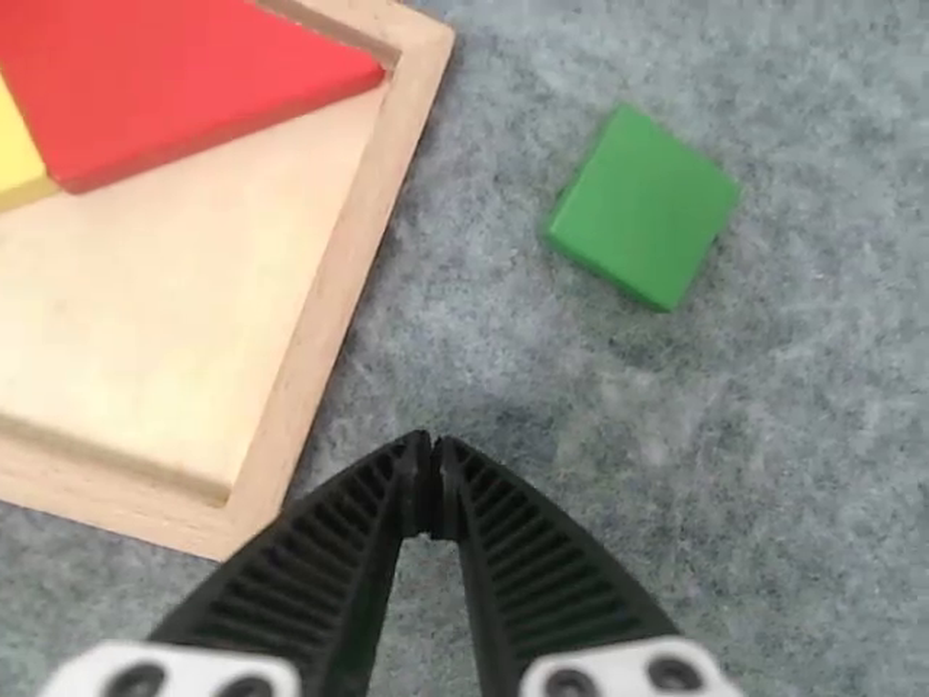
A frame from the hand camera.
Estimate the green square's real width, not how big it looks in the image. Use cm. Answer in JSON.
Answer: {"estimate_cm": 3.6}
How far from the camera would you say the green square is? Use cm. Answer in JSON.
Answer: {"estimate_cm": 15.3}
